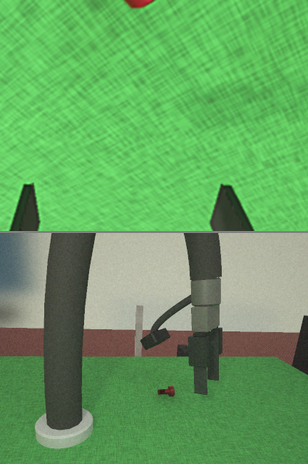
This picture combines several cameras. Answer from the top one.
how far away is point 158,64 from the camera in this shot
0.136 m
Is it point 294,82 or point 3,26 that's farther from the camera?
Point 294,82
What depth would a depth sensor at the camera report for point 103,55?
0.128 m
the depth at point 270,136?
0.178 m
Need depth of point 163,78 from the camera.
0.142 m
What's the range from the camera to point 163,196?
0.207 m
